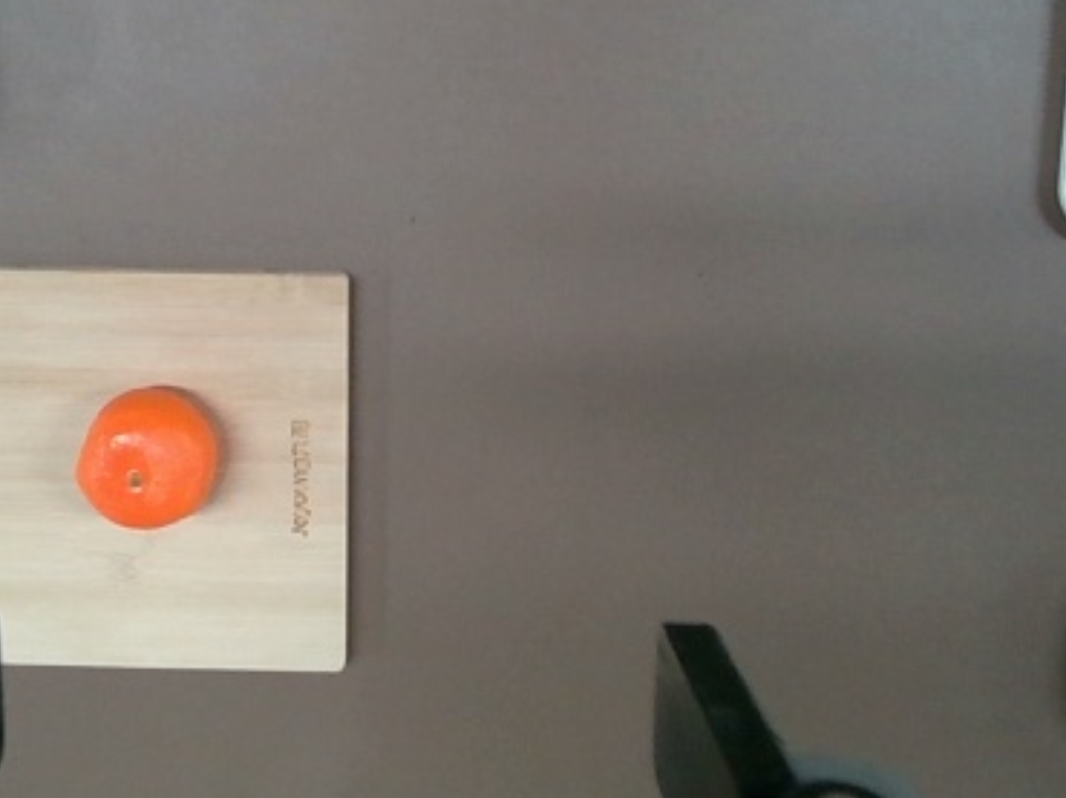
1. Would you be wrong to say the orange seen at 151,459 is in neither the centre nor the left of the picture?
yes
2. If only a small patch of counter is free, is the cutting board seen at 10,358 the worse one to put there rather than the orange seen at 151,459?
yes
